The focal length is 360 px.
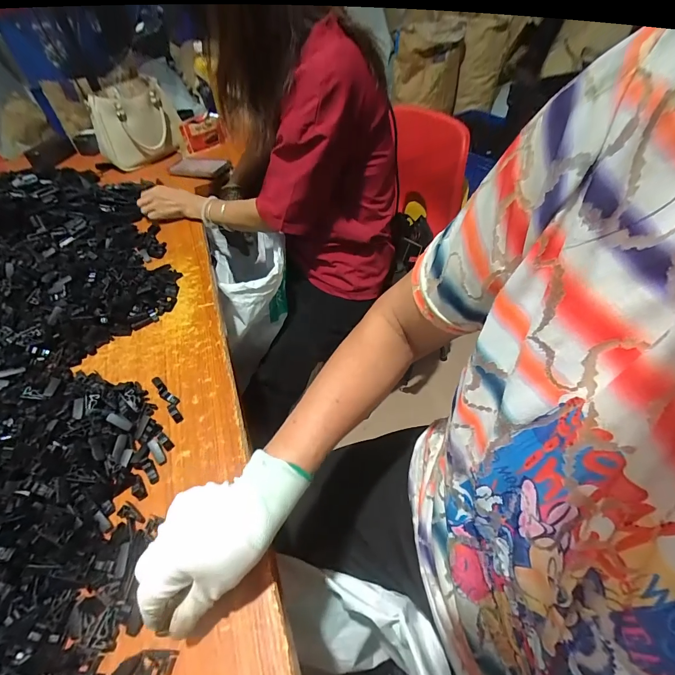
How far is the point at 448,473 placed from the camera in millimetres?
304

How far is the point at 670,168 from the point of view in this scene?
165 mm

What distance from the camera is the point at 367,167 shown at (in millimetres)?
666

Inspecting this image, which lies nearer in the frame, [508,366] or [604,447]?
[604,447]

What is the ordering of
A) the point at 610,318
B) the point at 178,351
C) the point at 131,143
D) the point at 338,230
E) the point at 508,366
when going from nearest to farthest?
the point at 610,318
the point at 508,366
the point at 178,351
the point at 338,230
the point at 131,143

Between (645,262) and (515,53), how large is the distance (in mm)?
2277

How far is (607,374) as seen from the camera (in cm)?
19.8

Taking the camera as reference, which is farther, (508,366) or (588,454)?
(508,366)

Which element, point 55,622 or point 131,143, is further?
point 131,143

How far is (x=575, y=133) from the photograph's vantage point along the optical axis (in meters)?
0.187

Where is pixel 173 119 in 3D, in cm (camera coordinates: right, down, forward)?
(-46.2, -61.5, 99.9)

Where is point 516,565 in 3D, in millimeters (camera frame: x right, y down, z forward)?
(119, 152, 237)

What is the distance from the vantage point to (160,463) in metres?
0.418

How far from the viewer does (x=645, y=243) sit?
17.4 centimetres

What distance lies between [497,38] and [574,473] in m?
2.104

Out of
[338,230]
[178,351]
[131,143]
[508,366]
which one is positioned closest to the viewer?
[508,366]

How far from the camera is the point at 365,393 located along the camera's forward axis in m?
0.346

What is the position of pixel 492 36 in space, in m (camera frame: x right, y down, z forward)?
(0.693, -1.344, 1.586)

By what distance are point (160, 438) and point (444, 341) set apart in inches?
14.01

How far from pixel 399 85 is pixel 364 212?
4.428 ft

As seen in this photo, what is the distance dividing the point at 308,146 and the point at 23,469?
22.24 inches

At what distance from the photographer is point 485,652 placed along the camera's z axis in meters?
0.310

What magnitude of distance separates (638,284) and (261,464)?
296 mm
